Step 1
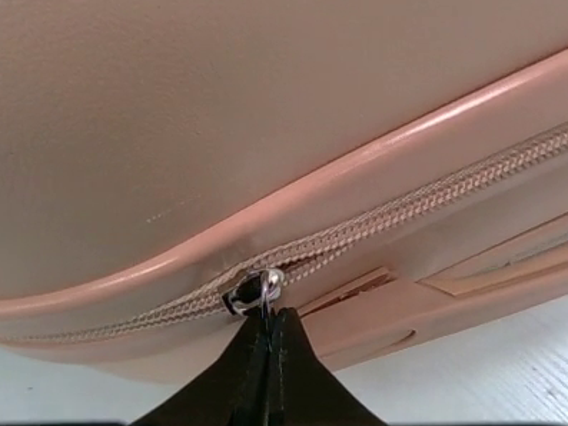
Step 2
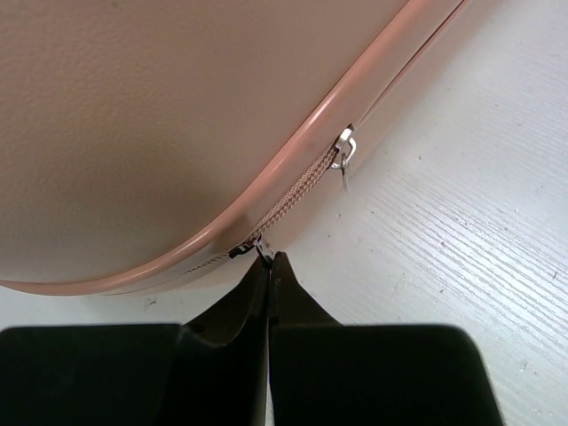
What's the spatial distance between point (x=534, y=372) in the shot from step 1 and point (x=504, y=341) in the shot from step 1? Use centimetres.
1.6 cm
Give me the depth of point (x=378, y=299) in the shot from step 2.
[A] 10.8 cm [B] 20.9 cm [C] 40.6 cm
B
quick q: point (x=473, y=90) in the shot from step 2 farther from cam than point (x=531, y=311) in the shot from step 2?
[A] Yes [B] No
A
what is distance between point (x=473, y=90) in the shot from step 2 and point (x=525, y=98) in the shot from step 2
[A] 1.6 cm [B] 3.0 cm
B
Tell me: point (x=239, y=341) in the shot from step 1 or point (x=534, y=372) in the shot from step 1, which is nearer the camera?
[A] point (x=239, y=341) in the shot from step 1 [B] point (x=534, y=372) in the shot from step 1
A
